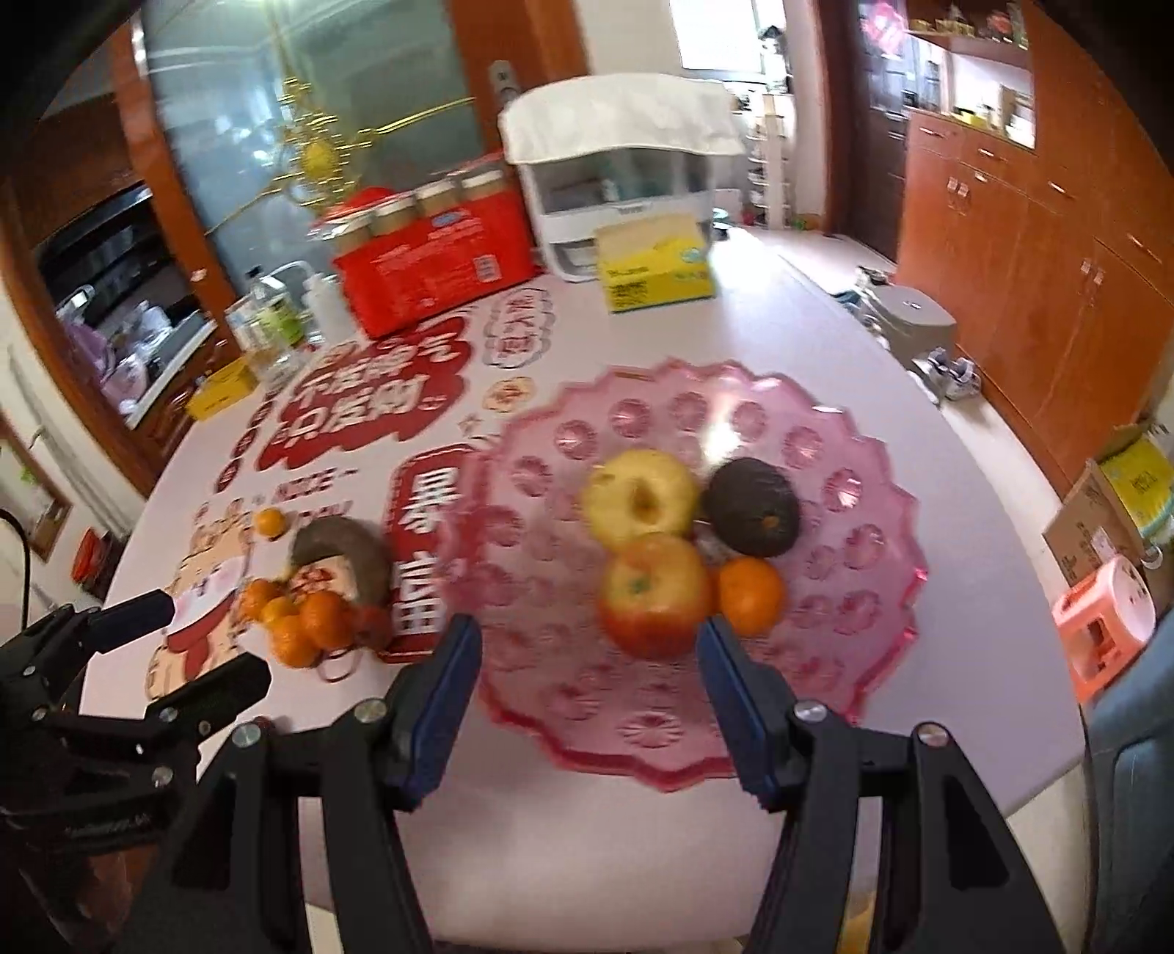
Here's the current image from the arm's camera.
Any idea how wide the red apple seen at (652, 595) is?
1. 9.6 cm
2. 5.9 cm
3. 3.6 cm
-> 2. 5.9 cm
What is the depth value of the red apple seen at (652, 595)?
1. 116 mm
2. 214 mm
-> 2. 214 mm
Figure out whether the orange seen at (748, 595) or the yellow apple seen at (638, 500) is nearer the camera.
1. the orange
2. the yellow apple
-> 1. the orange
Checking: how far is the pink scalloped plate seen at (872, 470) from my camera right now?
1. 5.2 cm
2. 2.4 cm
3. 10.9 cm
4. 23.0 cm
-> 4. 23.0 cm
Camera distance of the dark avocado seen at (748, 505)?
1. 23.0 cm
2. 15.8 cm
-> 1. 23.0 cm
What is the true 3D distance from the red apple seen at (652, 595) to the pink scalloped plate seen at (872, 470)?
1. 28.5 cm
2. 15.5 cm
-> 2. 15.5 cm
